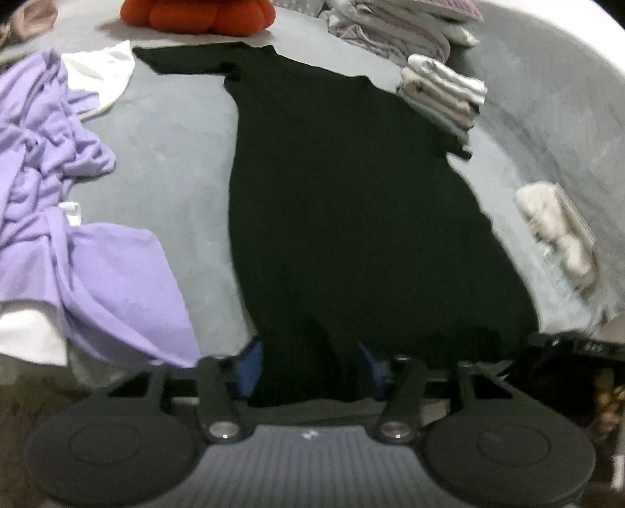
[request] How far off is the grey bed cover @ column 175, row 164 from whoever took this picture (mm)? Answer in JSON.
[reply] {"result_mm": 187}
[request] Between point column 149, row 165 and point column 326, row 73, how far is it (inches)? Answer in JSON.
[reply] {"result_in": 16}
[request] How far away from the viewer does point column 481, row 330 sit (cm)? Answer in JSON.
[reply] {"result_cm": 23}
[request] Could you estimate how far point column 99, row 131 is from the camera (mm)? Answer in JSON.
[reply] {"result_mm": 174}
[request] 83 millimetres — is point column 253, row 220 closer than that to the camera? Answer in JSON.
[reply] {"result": false}
